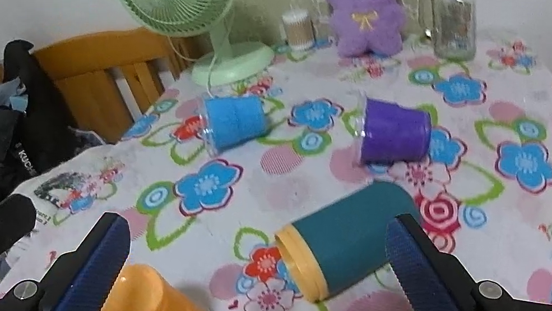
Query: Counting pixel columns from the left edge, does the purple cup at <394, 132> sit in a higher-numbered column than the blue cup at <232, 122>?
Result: yes
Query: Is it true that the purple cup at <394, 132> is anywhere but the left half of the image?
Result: yes
